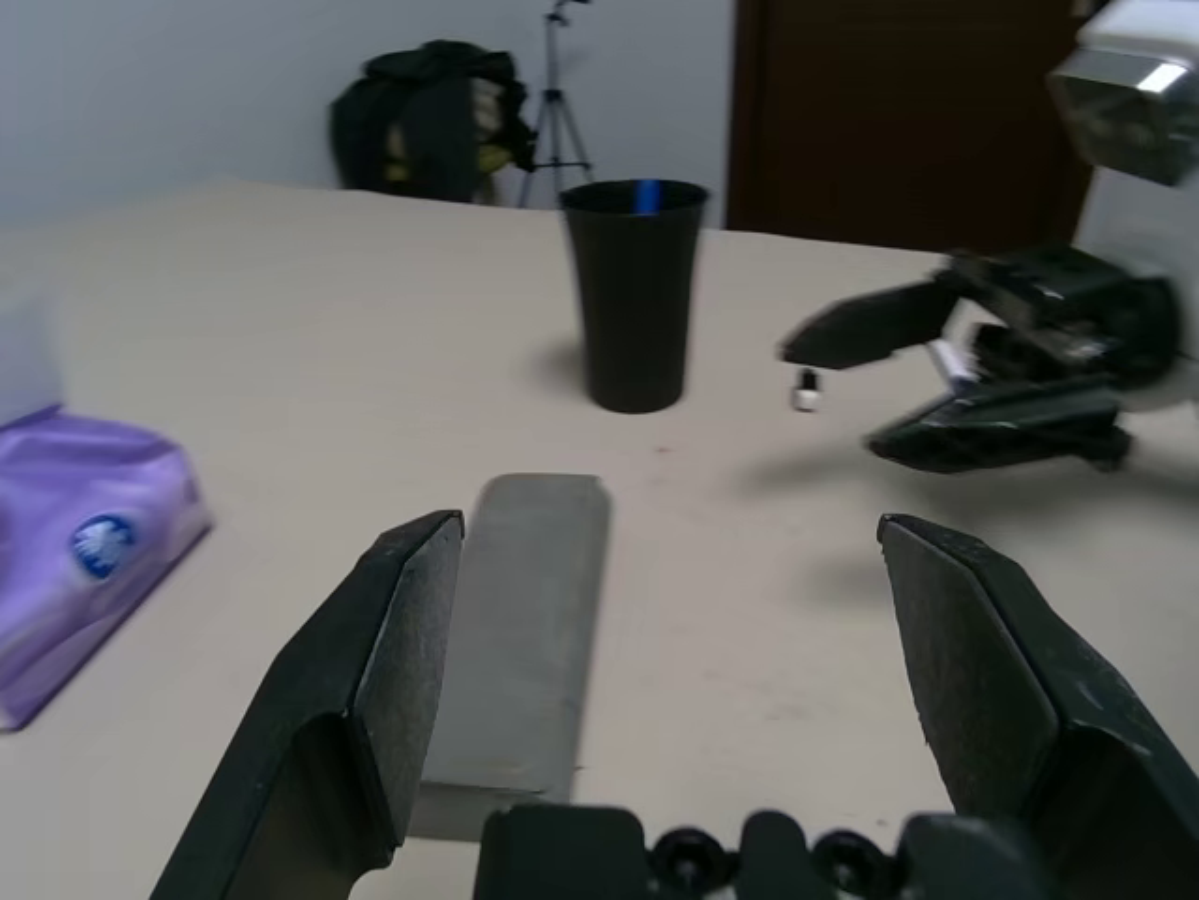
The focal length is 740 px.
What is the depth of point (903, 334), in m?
0.30
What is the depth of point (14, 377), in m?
0.28
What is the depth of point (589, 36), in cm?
210.3
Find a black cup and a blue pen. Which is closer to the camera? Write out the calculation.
Black cup: pixel (634, 257), depth ~ 37.1 cm
Blue pen: pixel (647, 186), depth ~ 42.3 cm
Comparison: 37.1 < 42.3
Closer: black cup
